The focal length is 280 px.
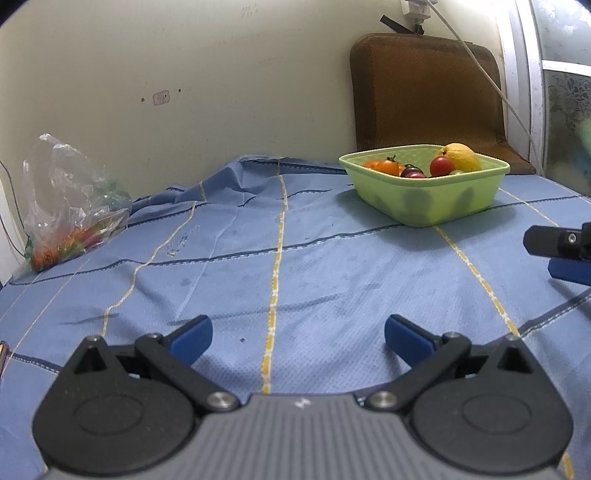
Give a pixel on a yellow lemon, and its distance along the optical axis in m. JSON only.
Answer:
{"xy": [462, 157], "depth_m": 0.258}

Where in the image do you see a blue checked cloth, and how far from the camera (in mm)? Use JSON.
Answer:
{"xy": [296, 259], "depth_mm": 233}

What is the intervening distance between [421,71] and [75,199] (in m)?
0.653

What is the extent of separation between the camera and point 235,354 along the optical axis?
0.149 m

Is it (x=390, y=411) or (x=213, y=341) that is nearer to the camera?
(x=390, y=411)

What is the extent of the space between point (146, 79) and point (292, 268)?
454mm

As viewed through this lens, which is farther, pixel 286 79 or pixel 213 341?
pixel 286 79

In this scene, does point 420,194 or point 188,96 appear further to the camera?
point 188,96

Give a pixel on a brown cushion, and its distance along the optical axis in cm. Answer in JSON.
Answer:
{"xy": [425, 89], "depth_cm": 40.7}

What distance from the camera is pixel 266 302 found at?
190 mm

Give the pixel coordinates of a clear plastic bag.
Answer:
[70, 207]

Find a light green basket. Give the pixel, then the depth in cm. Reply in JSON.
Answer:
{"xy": [436, 199], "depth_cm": 21.9}

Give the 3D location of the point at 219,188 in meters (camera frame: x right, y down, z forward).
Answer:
(-0.142, -0.110, 0.450)

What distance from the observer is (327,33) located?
1.205 ft

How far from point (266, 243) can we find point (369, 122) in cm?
32.8

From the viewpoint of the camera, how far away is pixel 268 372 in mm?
136

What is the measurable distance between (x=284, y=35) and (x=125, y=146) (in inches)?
14.13

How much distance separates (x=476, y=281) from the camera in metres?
0.169

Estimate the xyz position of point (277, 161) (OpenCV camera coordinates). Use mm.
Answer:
(-45, -163, 474)

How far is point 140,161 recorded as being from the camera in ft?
1.459

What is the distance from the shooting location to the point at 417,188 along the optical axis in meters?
0.210

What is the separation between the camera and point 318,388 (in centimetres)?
12.5

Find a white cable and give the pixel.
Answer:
(504, 98)
